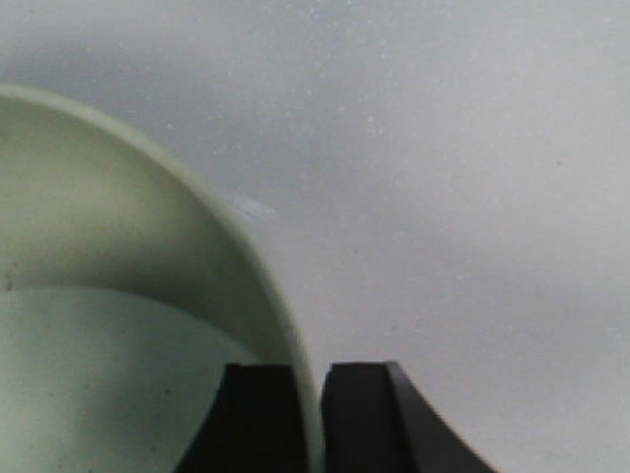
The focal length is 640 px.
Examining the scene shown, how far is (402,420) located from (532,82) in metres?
0.10

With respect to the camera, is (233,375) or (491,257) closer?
(233,375)

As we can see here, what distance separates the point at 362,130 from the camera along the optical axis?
166mm

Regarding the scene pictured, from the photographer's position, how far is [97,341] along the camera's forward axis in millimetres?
156

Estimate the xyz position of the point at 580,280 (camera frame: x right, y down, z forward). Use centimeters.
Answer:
(6.4, 1.1, 15.8)

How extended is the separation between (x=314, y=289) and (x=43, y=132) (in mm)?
73

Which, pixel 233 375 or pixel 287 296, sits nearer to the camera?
pixel 233 375

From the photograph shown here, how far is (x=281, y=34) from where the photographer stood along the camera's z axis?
17.0 cm

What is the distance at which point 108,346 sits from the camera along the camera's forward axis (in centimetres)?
15.6

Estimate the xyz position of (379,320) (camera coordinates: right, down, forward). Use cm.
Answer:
(1.6, 2.1, 16.1)

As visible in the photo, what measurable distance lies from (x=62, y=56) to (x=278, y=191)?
2.77 inches

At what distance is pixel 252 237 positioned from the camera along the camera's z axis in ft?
0.54

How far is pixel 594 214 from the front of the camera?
158 mm

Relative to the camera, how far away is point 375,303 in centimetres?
16.1

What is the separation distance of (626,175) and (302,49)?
0.285ft

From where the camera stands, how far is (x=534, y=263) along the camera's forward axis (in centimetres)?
15.9

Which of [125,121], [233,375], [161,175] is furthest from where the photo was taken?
[125,121]

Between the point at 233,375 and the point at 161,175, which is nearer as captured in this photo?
the point at 233,375

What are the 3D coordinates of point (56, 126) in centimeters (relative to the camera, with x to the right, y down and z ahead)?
(-5.4, -2.3, 13.3)

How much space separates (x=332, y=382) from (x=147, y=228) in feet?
0.22

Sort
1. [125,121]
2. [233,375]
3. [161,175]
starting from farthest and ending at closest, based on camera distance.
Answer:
[125,121] > [161,175] > [233,375]

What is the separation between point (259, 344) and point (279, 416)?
0.06 m

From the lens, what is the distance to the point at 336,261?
0.536ft
